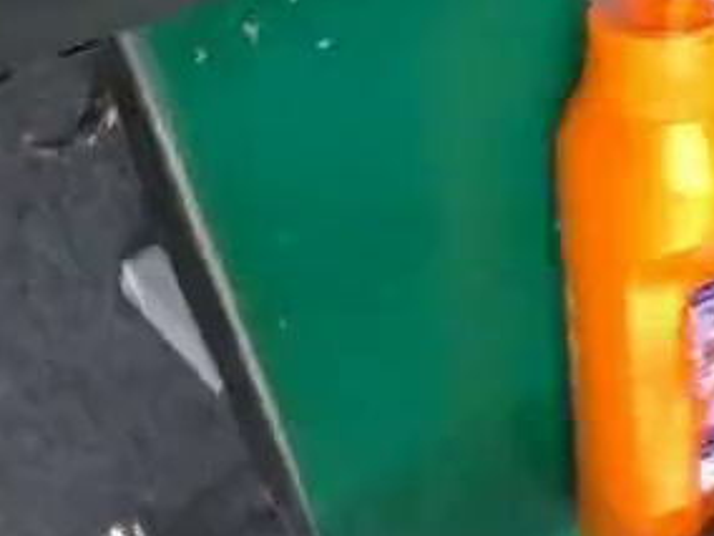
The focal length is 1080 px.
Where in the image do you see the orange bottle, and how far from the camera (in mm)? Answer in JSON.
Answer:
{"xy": [675, 283], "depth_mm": 329}

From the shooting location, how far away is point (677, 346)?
34.5 centimetres

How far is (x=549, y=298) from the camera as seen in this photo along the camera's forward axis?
39.0 cm

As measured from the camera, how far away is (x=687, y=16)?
28.8cm

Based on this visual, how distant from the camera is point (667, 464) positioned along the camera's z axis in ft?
1.241

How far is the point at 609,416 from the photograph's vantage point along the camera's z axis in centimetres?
37.6

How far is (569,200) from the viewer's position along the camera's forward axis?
33.7 centimetres

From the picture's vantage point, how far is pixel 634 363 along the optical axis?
35.4 centimetres
